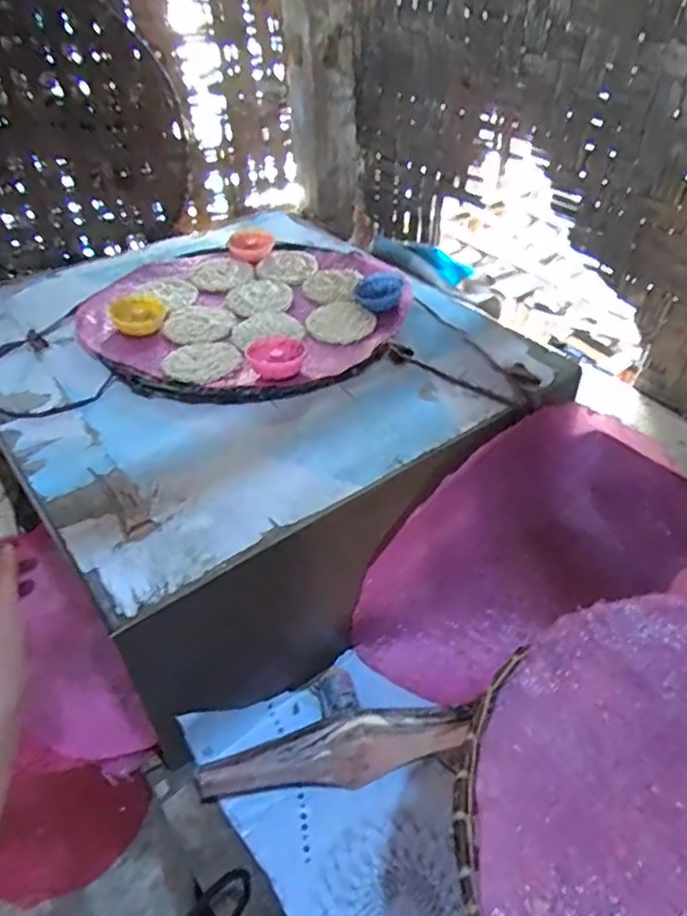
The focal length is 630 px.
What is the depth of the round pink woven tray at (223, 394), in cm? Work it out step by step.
Opposite edges: (75, 335), (409, 309)
Actual size ≈ 39.4 cm
Size in the image = √((409 − 75)² + (335 − 309)²) = 335 px
Depth = focal length × actual size ÷ size in the image = 630 × 39.4 ÷ 335 = 74.1 cm
